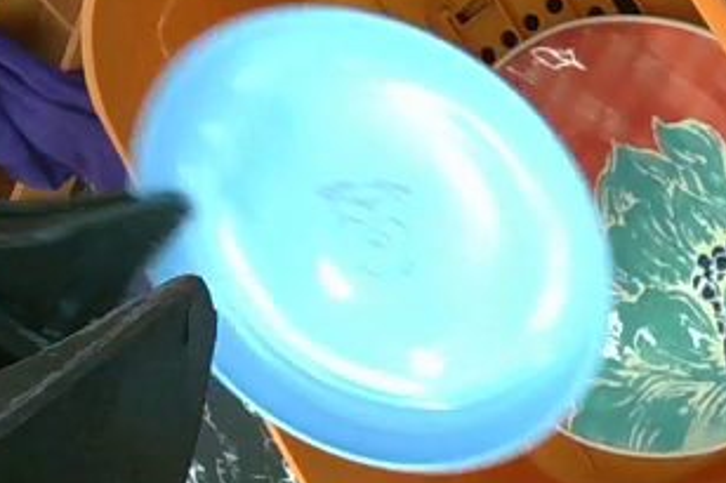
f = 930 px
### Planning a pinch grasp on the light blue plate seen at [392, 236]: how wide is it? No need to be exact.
Roughly 198 mm

